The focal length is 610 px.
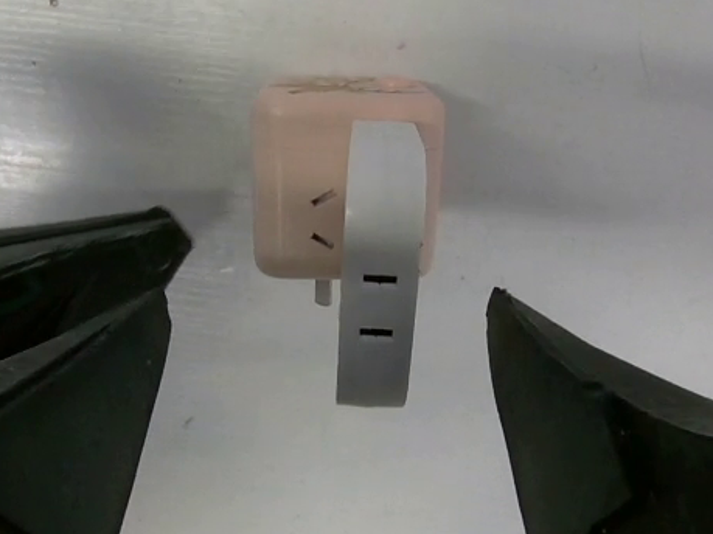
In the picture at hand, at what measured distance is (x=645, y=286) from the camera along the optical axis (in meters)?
0.26

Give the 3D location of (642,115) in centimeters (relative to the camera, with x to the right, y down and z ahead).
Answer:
(11.0, -5.8, 23.2)

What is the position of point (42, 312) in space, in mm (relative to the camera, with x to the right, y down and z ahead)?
(-77, 11, 149)

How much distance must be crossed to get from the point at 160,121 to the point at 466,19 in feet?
0.39

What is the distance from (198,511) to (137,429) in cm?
18.8

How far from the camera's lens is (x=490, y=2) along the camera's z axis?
21.3 cm

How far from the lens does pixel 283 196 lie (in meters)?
0.18

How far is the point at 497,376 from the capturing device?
0.14 m

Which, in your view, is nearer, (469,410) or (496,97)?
(496,97)

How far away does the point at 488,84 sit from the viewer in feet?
0.74

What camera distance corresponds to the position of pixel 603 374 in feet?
0.31

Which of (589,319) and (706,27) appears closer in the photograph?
(706,27)

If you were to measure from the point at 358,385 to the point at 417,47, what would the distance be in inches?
5.25

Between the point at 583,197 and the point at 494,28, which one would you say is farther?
the point at 583,197

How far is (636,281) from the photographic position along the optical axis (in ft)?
0.85

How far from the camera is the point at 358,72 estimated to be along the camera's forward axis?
0.22m

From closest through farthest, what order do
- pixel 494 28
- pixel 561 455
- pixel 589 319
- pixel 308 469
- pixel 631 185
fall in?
pixel 561 455
pixel 494 28
pixel 631 185
pixel 589 319
pixel 308 469

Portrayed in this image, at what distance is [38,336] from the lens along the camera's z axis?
0.15 m

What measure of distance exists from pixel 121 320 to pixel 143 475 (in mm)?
192

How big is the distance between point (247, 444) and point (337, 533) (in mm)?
68

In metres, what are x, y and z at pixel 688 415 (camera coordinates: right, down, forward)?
(0.042, 0.019, 0.078)

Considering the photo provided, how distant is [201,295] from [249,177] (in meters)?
0.06

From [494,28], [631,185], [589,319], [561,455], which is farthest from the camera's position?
[589,319]
